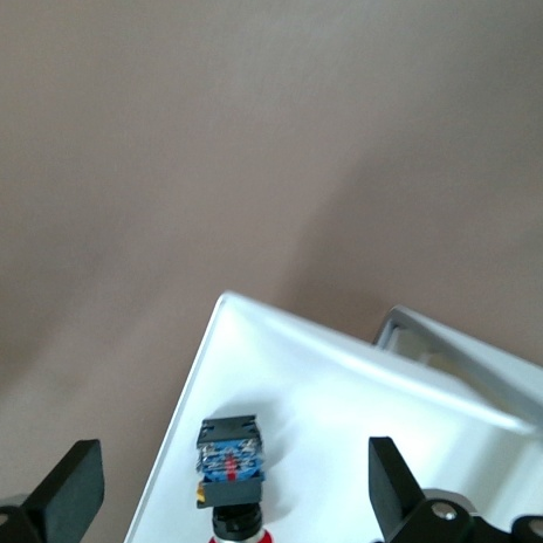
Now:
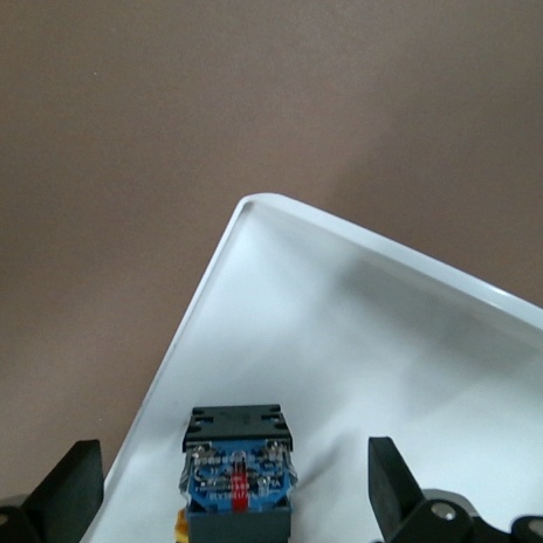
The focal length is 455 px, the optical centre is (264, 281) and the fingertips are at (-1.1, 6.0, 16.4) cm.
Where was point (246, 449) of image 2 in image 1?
[233, 446]
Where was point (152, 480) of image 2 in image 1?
[181, 463]
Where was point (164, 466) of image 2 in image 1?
[188, 454]
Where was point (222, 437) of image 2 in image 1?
[219, 439]
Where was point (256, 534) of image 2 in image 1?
[243, 493]
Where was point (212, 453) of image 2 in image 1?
[213, 449]
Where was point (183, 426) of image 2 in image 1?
[200, 429]
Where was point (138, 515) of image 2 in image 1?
[175, 484]
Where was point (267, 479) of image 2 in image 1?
[246, 462]
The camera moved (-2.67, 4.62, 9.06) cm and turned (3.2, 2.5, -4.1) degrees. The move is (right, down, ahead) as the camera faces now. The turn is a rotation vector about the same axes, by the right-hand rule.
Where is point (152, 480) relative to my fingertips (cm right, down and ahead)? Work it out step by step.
Match in image 1: (181, 463)
Lens distortion: small
Without the rotation = (181, 463) rotated by (-3.2, -2.5, 4.1) degrees = (144, 488)
Disparity in x = 144 − 152 = -8 px, too small to triangulate
Depth ≈ 20.5 cm
Right of the camera = (x − centre x) × depth ÷ focal length = (152 − 264) × 20.5 ÷ 455 = -5.0 cm
Down from the camera = (y − centre y) × depth ÷ focal length = (480 − 281) × 20.5 ÷ 455 = 9.0 cm
From the fingertips = (right, down, depth) − fingertips = (-5.0, 9.0, 20.5) − (-1.1, 6.0, 16.4) = (-3.9, 3.0, 4.1) cm
Between the fingers? no
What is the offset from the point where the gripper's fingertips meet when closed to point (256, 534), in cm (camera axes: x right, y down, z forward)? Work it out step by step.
Match in image 1: (243, 493)
Lens distortion: small
Without the rotation = (243, 493) rotated by (-3.2, -2.5, 4.1) degrees = (206, 523)
Disparity in x = 206 − 256 = -50 px
Pixels from centre = 206 − 264 = -58 px
Depth = (focal length × move right − pixels from centre × move ahead) ÷ disparity = (455 × (-2.67) − (-58) × 9.06) ÷ (-50) = (-1214.85 − (-525.48)) ÷ (-50) = -689.37 ÷ (-50) = 13.8 cm
Right of the camera = (x − centre x) × depth ÷ focal length = (256 − 264) × 13.8 ÷ 455 = -0.2 cm
Down from the camera = (y − centre y) × depth ÷ focal length = (534 − 281) × 13.8 ÷ 455 = 7.7 cm
From the fingertips = (right, down, depth) − fingertips = (-0.2, 7.7, 13.8) − (-1.1, 6.0, 16.4) = (0.9, 1.7, -2.6) cm
Between the fingers? maybe
